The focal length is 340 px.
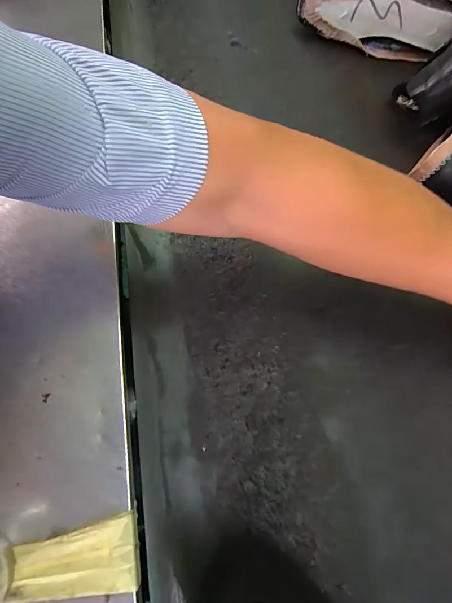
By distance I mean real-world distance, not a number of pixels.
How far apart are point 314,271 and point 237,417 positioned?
15.9 centimetres

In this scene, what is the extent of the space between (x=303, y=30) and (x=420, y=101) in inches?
8.87

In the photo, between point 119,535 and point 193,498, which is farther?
point 193,498

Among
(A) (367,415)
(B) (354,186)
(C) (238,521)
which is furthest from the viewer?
(A) (367,415)

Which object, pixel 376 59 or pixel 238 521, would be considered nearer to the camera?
pixel 238 521

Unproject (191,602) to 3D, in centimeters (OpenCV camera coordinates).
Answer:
(-2.5, 20.2, 26.1)

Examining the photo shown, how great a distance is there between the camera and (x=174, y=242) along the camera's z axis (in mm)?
355

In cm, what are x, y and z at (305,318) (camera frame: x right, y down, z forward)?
(7.5, 1.3, 34.3)

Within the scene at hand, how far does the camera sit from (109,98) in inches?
6.91

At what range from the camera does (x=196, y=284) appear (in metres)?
0.343

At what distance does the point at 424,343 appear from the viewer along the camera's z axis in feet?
1.110

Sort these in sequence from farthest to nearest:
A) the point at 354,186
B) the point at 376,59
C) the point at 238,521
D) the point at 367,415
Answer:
the point at 376,59 > the point at 367,415 > the point at 238,521 > the point at 354,186

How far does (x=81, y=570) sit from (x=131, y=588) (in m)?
0.032

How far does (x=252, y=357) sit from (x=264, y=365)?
1.3cm

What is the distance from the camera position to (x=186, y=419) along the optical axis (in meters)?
0.300

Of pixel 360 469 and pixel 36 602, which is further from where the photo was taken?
pixel 360 469

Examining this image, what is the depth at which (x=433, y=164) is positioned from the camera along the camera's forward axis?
36.2 centimetres

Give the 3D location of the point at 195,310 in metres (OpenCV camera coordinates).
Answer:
(-0.031, 0.006, 0.333)

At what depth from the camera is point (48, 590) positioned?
8.66 inches

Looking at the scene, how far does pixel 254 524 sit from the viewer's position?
0.933ft

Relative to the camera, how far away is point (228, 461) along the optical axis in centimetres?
29.6

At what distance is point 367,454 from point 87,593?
222 mm

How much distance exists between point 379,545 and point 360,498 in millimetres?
31
